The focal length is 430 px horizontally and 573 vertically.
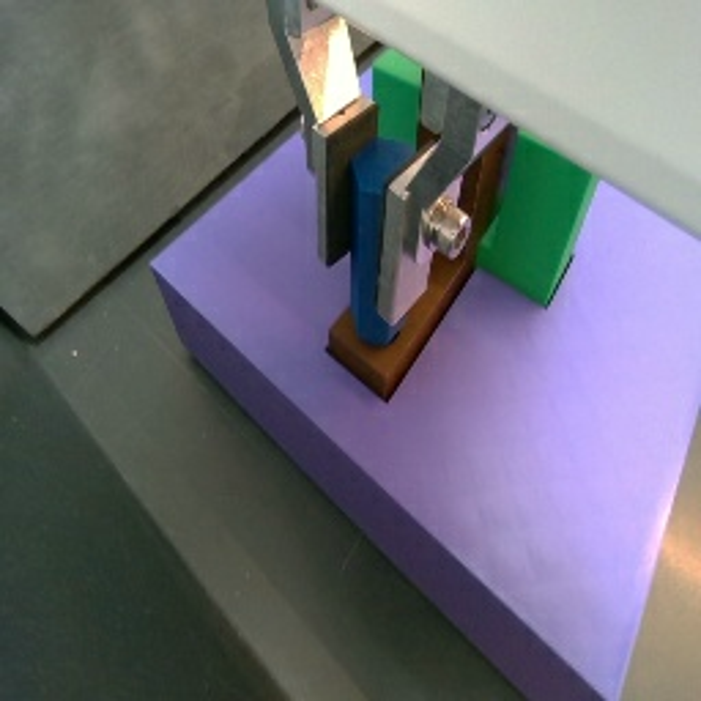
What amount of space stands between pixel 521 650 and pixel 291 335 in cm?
12.6

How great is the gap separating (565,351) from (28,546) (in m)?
0.260

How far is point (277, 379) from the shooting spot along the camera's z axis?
18.1 centimetres

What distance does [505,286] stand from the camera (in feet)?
0.657

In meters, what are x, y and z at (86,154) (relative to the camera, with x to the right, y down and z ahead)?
(-0.169, -0.098, 0.280)

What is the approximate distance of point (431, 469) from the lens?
160 mm

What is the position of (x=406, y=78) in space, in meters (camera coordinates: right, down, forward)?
(0.028, -0.090, 0.185)

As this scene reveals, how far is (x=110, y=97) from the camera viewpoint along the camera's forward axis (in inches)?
11.34

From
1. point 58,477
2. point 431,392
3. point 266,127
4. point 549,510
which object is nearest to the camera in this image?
point 549,510

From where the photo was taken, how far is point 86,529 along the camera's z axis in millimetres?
210

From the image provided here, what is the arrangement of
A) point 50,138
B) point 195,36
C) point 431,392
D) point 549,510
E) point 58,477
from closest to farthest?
point 549,510
point 431,392
point 58,477
point 50,138
point 195,36

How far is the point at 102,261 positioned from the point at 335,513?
203 millimetres

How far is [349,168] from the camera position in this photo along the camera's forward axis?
0.460ft

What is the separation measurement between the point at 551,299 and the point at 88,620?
0.773 ft

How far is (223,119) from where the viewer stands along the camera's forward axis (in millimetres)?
332

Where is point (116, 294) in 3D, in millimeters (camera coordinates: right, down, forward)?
(-151, -30, 285)

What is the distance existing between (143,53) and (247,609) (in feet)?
0.938

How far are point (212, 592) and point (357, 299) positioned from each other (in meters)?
0.121

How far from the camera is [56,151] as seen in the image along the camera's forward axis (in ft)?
0.887

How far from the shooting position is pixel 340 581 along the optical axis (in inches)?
7.61

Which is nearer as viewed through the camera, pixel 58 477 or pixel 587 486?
pixel 587 486

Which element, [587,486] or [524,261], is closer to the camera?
[587,486]

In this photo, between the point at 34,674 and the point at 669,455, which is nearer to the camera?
the point at 669,455
